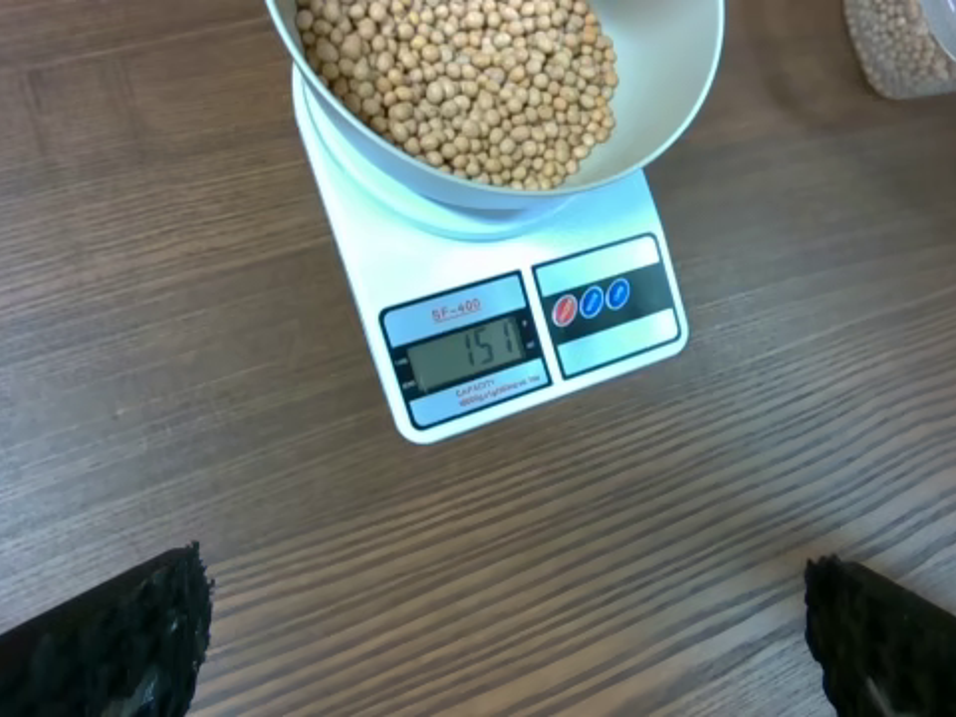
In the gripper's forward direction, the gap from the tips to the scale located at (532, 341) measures 0.203 m.
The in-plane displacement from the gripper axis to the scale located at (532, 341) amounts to 0.004 m right and 0.052 m down.
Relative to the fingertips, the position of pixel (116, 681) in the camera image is lower.
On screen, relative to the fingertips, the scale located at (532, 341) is higher.
